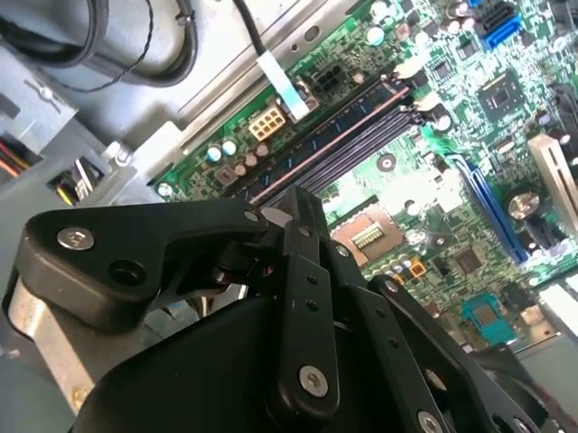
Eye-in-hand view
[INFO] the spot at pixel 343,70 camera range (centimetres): 19.0
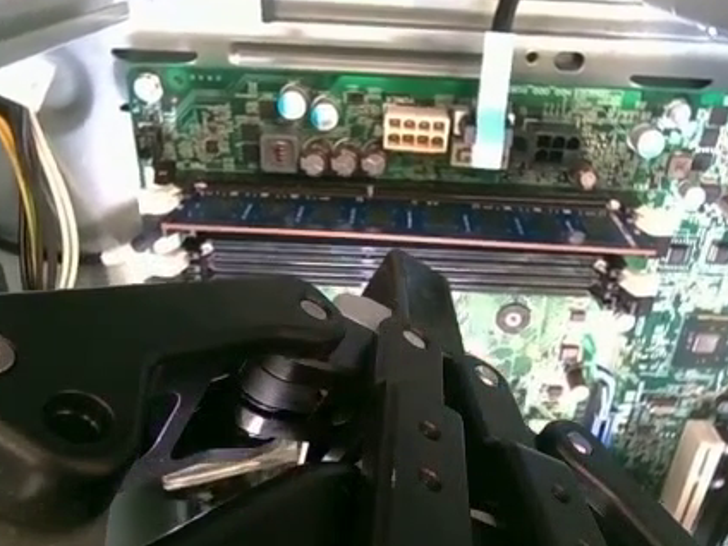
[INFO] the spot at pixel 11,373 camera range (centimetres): 7.0
